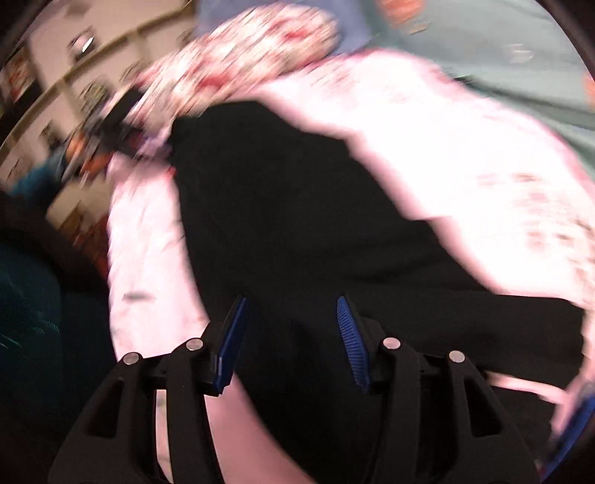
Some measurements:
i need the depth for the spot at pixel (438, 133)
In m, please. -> 0.271 metres
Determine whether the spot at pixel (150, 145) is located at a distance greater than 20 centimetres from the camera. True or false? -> true
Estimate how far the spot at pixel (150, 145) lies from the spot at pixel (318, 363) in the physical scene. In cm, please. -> 36.9 centimetres
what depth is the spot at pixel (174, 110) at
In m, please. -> 0.429 metres
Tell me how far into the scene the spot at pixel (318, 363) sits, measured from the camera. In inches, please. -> 5.5 inches
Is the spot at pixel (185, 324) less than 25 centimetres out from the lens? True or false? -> true
